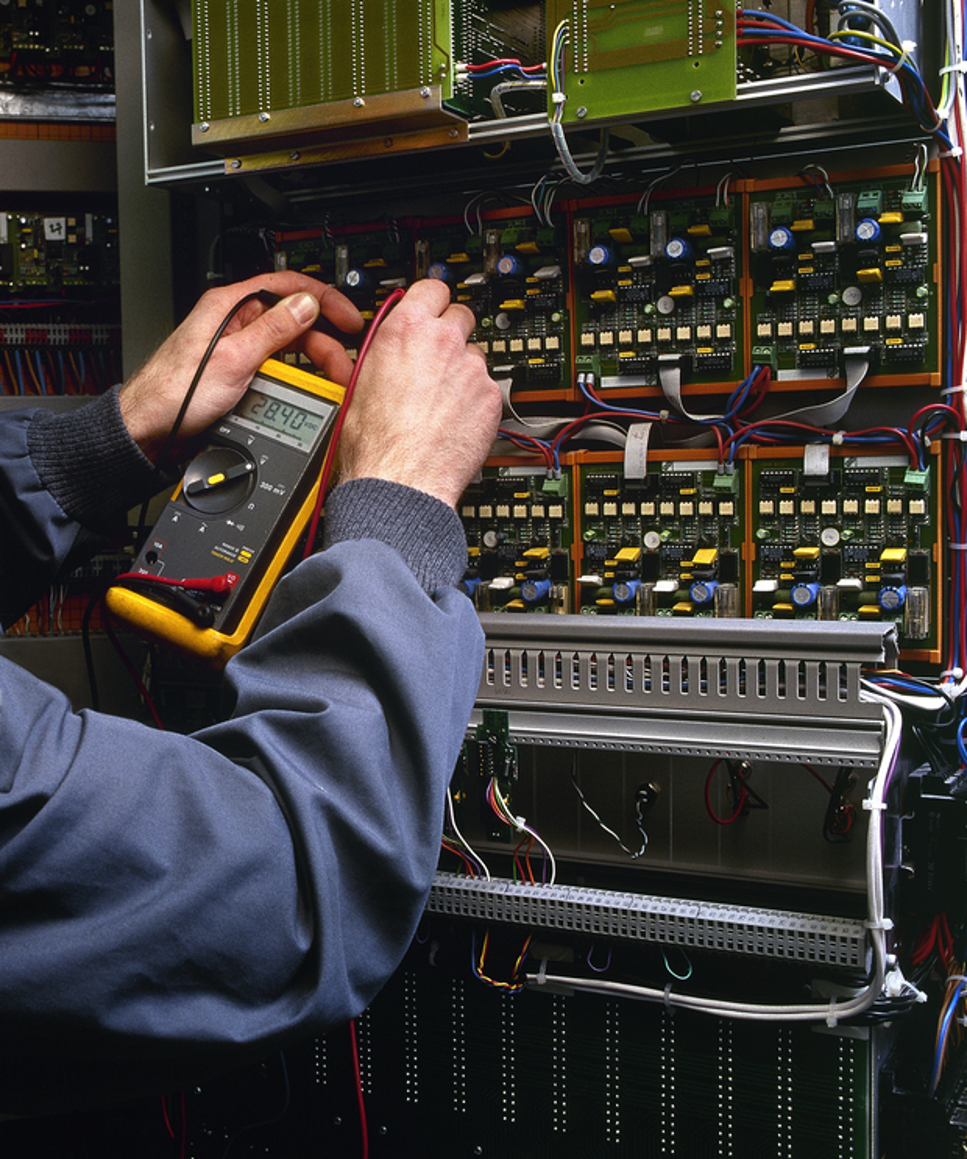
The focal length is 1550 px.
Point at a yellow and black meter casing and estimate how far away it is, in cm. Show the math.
Position in the image: (233, 518)
Endpoints: (164, 643), (311, 375)
Apparent size = √((311 − 164)² + (643 − 375)²) = 306 px
True size ≈ 18.5 cm
Depth = focal length × true size ÷ apparent size = 1550 × 18.5 ÷ 306 = 93.7 cm
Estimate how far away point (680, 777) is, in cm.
106.5
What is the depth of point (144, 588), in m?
0.929
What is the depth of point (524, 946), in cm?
100.9
